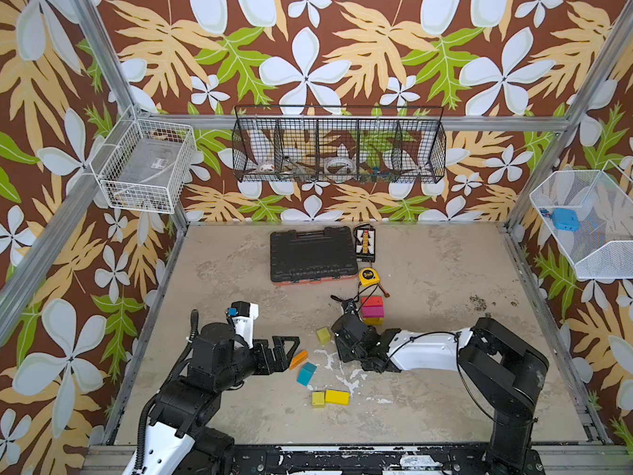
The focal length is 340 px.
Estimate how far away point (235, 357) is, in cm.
63.3
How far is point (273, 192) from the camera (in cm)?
116.2
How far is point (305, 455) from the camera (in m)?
0.78
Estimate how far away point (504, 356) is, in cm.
53.5
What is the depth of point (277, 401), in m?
0.85
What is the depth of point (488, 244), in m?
1.18
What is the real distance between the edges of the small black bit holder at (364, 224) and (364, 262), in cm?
14.9
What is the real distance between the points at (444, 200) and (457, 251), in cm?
18.5
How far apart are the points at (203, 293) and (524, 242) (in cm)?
109.9
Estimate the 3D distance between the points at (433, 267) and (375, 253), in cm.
19.0
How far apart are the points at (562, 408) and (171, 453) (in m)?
0.88
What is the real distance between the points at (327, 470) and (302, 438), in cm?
8.6
